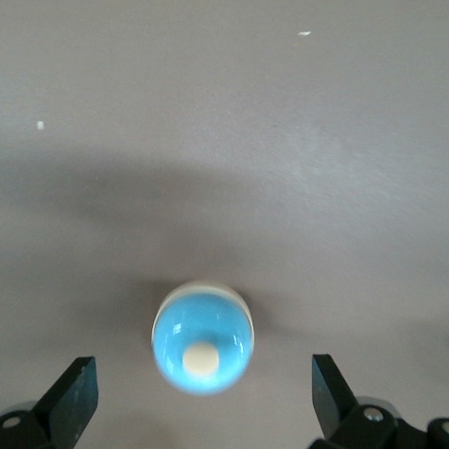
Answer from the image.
What lateral offset do the fingertips have to make up to be aligned with the cream knob (cm)?
Answer:
left by 0.3
Along the gripper's forward direction, how far do the fingertips have left to the cream knob (cm)? Number only.
Answer:
2.3
